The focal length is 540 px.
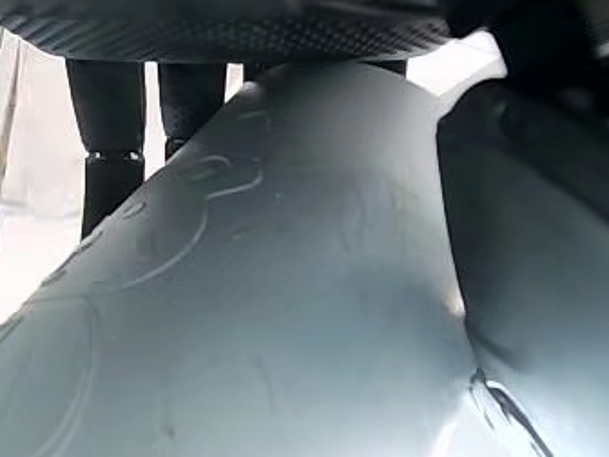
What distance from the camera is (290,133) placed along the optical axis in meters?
0.094

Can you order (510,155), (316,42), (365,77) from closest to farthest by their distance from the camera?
1. (510,155)
2. (316,42)
3. (365,77)

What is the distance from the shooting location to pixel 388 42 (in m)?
0.082

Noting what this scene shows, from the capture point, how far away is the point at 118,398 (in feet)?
0.196

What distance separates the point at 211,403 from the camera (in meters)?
0.060

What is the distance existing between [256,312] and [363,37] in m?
0.042

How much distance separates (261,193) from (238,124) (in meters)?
0.021

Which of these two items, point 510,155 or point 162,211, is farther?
point 162,211

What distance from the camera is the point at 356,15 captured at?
6.8 centimetres

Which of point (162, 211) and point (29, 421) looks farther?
point (162, 211)

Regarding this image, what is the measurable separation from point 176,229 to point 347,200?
0.026 metres

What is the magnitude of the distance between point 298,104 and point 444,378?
0.053 metres

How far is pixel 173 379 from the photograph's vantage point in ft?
0.201

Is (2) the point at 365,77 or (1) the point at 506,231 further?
(2) the point at 365,77

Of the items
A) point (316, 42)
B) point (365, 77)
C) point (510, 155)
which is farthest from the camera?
point (365, 77)

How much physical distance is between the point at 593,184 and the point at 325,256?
0.034 metres

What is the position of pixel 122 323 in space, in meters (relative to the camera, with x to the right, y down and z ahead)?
(-0.023, 0.012, 0.066)

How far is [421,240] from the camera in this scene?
8.4 cm

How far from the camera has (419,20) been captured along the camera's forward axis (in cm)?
7.1

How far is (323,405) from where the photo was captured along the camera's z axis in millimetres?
63

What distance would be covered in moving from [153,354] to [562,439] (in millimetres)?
48

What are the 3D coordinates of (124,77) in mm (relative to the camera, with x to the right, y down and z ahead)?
(-40, -33, 113)

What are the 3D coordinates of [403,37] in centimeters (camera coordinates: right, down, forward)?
(1.4, -2.7, 7.8)
